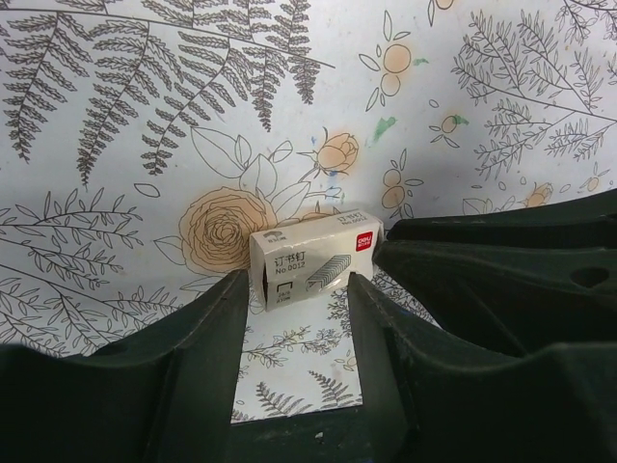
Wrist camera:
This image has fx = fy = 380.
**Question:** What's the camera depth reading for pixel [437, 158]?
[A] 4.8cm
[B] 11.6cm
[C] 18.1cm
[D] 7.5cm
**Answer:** [C]

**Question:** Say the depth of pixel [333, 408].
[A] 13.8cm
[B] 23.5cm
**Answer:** [B]

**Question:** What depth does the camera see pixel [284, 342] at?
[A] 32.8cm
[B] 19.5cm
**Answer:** [B]

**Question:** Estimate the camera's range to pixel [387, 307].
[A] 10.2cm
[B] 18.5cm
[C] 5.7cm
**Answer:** [A]

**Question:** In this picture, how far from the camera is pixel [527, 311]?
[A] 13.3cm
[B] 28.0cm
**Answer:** [A]

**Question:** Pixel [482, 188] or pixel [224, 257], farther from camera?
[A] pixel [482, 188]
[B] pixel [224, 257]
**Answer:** [A]

